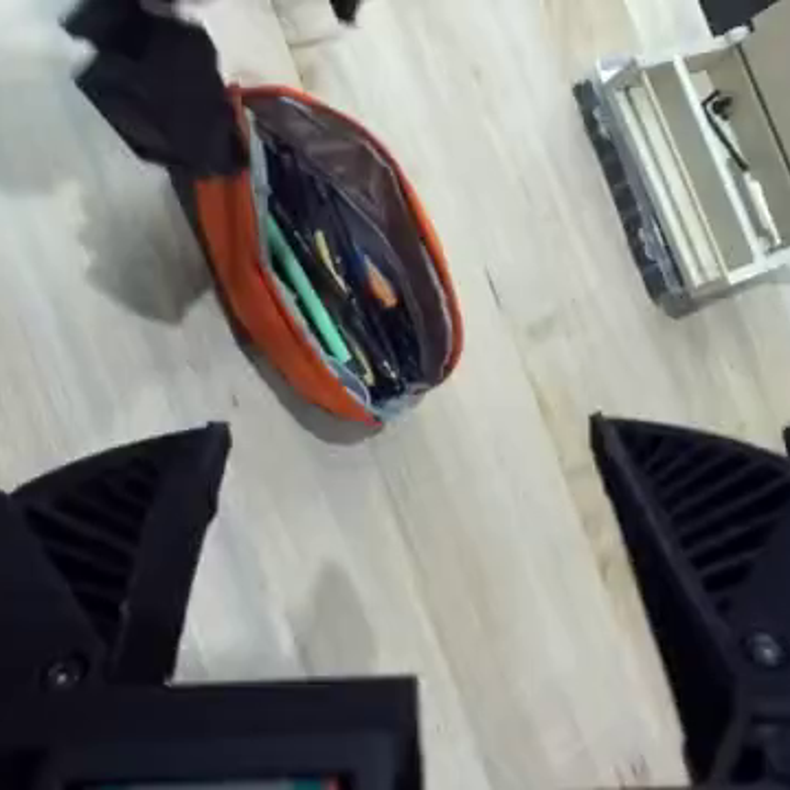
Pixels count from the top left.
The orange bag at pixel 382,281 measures 13.9 centimeters across.
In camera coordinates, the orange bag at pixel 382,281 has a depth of 53.1 centimeters.
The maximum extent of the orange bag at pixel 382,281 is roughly 21.7 centimeters.
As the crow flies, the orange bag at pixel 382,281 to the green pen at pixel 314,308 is 5.2 centimeters.
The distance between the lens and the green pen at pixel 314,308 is 50.8 centimeters.
